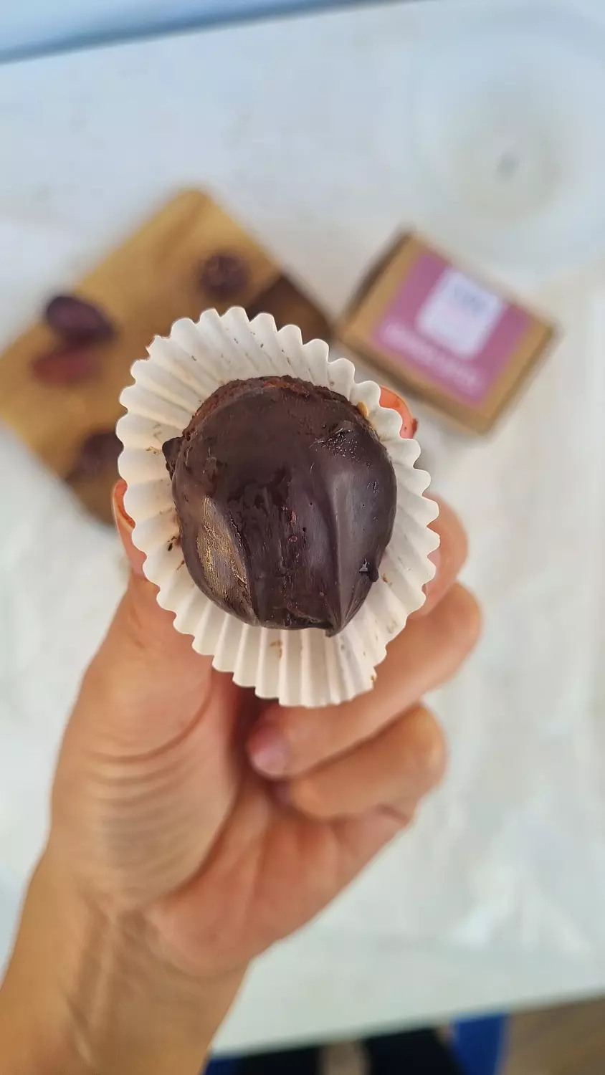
1. How far back from the lens is the blurred dark fruit at pixel (77, 319) (centimetres)?
64.9 cm, roughly.
2. How far back from the lens is the pink label on box at pixel (450, 328) (centimetres)?
63.9 cm, roughly.
3. How far back from the lens is the cardboard box at pixel (445, 333) (centimetres)?
63.8 cm, roughly.
4. How far back from the lens is the surface at (132, 282) (centimetres)?
66.6 cm, roughly.
5. How far back from the lens is the surface at (392, 739) (centimetres)?
54.9 cm, roughly.
